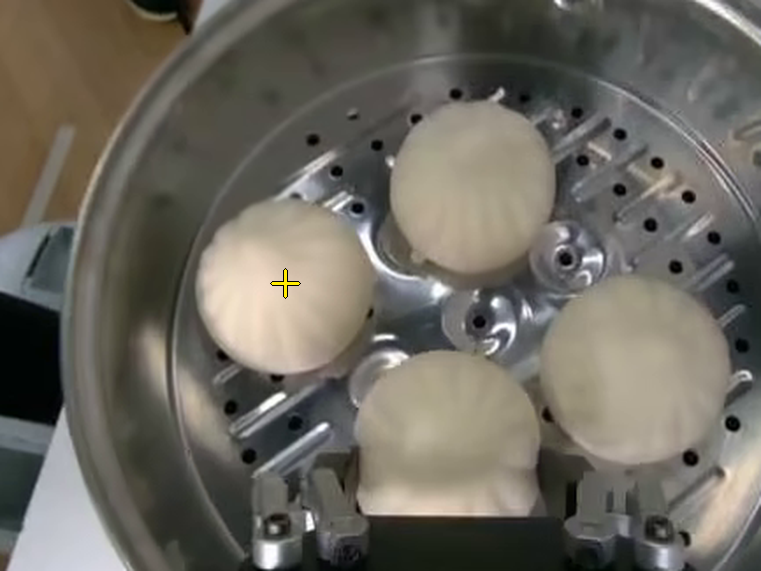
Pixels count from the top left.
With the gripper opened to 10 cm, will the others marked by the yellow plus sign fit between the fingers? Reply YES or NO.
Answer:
YES
